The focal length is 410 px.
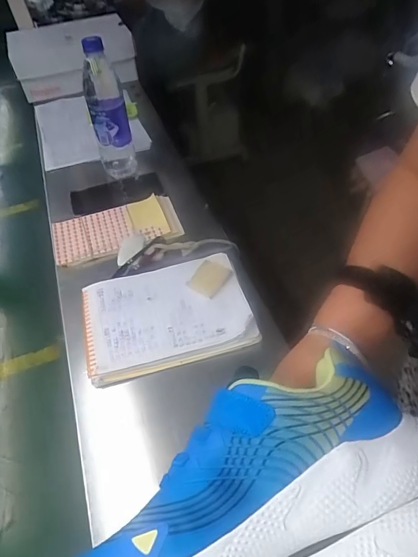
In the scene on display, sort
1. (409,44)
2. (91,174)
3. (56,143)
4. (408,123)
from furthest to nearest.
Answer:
(408,123), (409,44), (56,143), (91,174)

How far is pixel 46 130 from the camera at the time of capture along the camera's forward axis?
98.2 cm

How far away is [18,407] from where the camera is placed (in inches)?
20.00

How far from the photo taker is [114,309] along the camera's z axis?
555 millimetres

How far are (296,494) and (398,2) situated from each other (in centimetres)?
139.9

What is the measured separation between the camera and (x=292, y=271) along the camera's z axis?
148.3 centimetres

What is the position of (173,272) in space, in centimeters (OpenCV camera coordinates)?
(-5.1, -0.8, 59.0)

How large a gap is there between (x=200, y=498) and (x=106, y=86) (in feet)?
2.207

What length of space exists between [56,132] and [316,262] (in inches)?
38.19

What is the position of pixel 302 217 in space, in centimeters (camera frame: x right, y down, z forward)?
(39.3, -25.6, 174.2)

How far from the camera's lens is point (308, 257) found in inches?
58.88

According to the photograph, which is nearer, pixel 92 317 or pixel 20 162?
pixel 92 317

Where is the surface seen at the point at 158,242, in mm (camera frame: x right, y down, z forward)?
(-77, -55, 630)

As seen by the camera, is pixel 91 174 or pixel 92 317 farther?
pixel 91 174

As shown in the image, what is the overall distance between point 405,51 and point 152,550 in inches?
58.87

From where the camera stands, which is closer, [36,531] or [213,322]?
[36,531]

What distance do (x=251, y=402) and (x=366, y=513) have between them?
8.8 centimetres

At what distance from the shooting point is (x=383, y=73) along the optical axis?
1.324 m

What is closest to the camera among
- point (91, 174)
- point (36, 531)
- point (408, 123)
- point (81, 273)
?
point (36, 531)

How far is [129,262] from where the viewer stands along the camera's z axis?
2.005 feet

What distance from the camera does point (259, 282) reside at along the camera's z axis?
1496 millimetres

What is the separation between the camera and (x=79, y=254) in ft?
2.058

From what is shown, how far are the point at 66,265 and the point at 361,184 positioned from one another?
1.312 m
